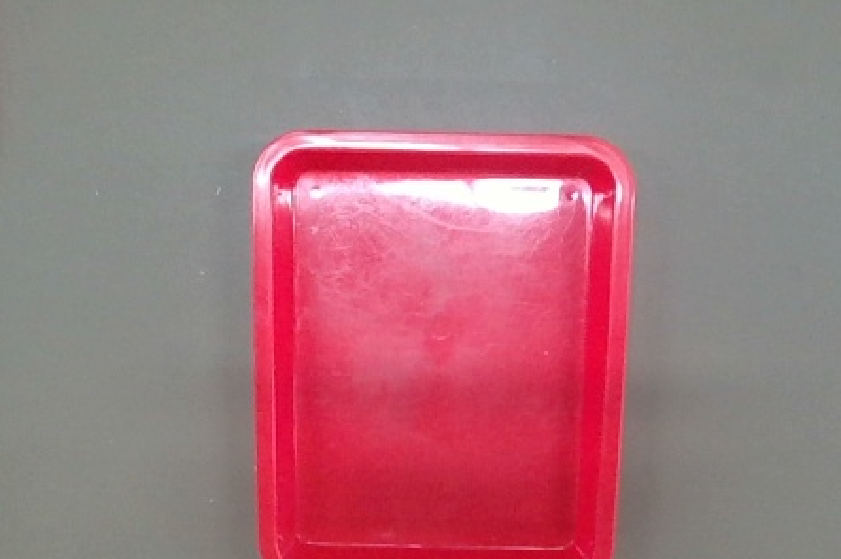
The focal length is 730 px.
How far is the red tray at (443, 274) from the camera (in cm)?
51.9
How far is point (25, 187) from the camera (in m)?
0.535
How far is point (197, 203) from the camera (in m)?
0.536
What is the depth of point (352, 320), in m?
0.546
